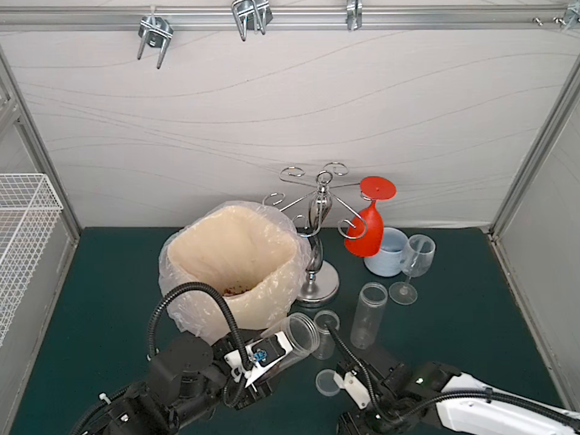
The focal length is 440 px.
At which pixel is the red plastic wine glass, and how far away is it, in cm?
(359, 241), 102.8 cm
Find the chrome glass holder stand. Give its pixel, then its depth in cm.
(320, 284), 112.5 cm
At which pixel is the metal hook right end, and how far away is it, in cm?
(575, 11), 78.0 cm
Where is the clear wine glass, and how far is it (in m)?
(418, 258), 0.996 m
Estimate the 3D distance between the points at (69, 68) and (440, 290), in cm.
97.9
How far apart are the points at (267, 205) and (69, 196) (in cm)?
60.1
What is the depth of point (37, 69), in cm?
92.3
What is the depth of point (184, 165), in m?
1.095
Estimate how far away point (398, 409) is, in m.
0.612
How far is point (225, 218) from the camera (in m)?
0.915
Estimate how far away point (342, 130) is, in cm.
103.3
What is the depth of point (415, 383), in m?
0.618
